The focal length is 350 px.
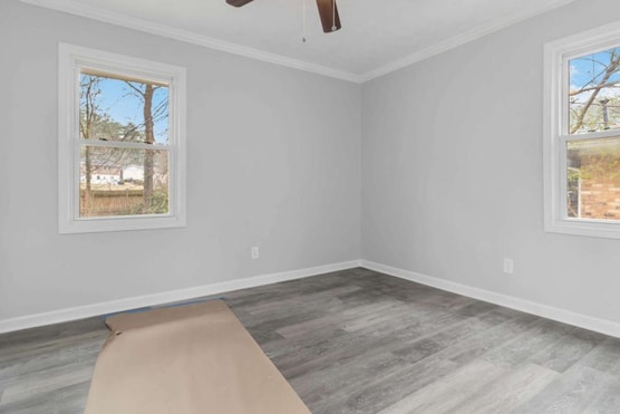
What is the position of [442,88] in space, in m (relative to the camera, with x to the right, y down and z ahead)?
(1.41, -1.26, 3.65)

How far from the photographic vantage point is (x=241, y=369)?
212 cm

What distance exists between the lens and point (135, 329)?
2727mm

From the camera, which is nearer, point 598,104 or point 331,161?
point 598,104

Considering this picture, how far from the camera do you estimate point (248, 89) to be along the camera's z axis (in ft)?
12.6

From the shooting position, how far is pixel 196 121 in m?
3.53

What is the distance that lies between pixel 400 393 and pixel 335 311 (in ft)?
4.17

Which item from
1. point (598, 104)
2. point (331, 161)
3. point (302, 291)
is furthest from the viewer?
point (331, 161)

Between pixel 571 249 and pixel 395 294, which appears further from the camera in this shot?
pixel 395 294

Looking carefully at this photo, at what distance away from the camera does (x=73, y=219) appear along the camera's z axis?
3.00 metres

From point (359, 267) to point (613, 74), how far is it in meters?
3.29

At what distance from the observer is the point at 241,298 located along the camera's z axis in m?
3.50

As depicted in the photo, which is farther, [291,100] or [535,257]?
[291,100]

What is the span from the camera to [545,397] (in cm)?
179

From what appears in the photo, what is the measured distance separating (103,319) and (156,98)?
2.05 m

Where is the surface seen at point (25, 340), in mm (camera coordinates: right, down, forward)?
(-2044, 961, 2588)

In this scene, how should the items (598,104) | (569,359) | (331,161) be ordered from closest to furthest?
(569,359) < (598,104) < (331,161)

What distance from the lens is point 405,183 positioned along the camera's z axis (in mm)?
4134

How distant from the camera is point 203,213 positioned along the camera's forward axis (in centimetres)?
361

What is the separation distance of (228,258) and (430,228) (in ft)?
7.38

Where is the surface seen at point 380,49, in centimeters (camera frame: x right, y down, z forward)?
(78, -173, 378)

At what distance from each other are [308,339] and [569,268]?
216 cm

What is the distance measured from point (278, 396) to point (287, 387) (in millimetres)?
92
